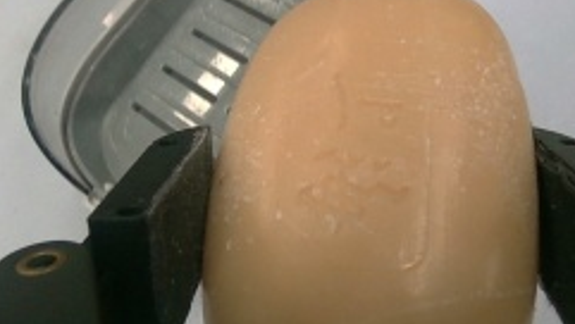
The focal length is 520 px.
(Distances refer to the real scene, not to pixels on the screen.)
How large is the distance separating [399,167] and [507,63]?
0.033 meters

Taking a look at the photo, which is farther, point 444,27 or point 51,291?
point 444,27

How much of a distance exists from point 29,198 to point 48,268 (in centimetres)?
14.6

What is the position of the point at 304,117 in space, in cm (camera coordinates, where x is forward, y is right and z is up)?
(8.8, 0.3, 0.7)

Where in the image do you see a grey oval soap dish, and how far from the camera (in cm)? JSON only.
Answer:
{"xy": [184, 46], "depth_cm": 18.3}

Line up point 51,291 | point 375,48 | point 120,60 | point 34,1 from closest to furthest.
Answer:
point 51,291, point 375,48, point 120,60, point 34,1

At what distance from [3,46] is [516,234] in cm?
21.4

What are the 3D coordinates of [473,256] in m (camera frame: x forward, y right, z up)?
(0.077, 0.028, -0.014)

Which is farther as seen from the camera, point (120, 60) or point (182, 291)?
point (120, 60)

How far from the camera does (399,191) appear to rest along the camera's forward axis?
79 millimetres

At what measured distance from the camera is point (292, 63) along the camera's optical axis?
0.096 metres

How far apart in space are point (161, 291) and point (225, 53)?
11.5 centimetres

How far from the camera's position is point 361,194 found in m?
0.080

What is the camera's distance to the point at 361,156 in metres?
0.082

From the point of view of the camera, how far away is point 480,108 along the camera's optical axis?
0.085 m

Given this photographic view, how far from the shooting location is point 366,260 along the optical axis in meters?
0.077

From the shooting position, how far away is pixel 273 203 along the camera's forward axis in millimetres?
84

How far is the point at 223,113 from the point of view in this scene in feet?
0.563
